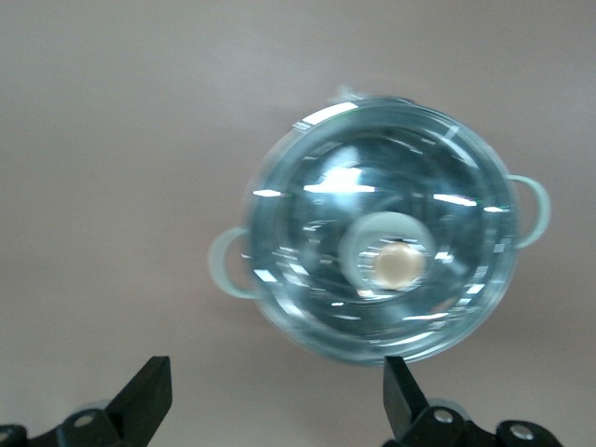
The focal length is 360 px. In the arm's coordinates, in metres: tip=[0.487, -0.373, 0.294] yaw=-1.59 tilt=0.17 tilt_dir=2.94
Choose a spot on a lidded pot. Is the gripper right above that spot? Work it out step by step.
Lidded pot: pixel (381, 237)
Where the gripper would land: (296, 238)
Gap right in the picture ≈ 0.072 m
Gap up in the picture ≈ 0.018 m
Picture right, in the arm's axes = (cos(yaw), sin(yaw)) = (cos(-1.59), sin(-1.59)) = (-0.019, -1.000)
Picture up, in the arm's axes = (-sin(yaw), cos(yaw)) = (1.000, -0.019)
Move = gap right * picture right + gap up * picture up = 0.072 * (-0.019, -1.000) + 0.018 * (1.000, -0.019) = (0.017, -0.072) m
Target = tip + move = (0.487, -0.373) + (0.017, -0.072) = (0.504, -0.445) m
Length of the move = sqrt(0.017^2 + (-0.072)^2) = 0.074 m
Lined up (within 0.02 m)? 0.074 >= 0.02, so no
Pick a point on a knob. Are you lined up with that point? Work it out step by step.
Knob: pixel (399, 264)
Where the gripper would land: (296, 238)
Gap right in the picture ≈ 0.085 m
Gap up in the picture ≈ -0.001 m
Picture right, in the arm's axes = (cos(yaw), sin(yaw)) = (cos(-1.59), sin(-1.59)) = (-0.019, -1.000)
Picture up, in the arm's axes = (-sin(yaw), cos(yaw)) = (1.000, -0.019)
Move = gap right * picture right + gap up * picture up = 0.085 * (-0.019, -1.000) + (-0.001) * (1.000, -0.019) = (-0.003, -0.085) m
Target = tip + move = (0.487, -0.373) + (-0.003, -0.085) = (0.484, -0.458) m
Length of the move = sqrt((-0.003)^2 + (-0.085)^2) = 0.085 m
Lined up (within 0.02 m)? 0.085 >= 0.02, so no
